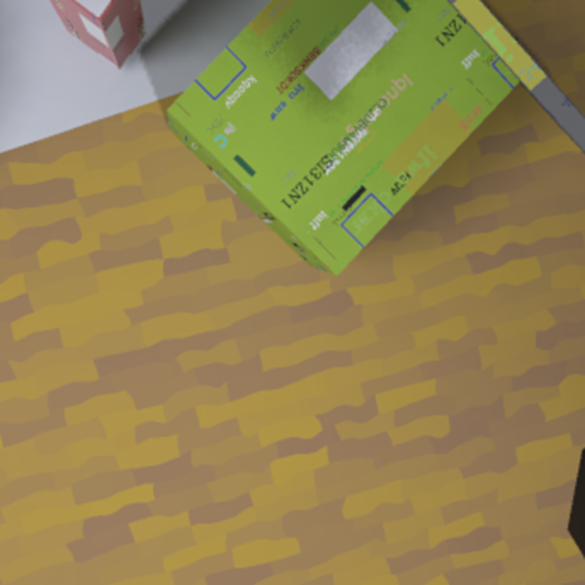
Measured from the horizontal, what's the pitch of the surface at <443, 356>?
0 degrees
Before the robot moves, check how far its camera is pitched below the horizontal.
79 degrees
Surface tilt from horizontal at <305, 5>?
0 degrees
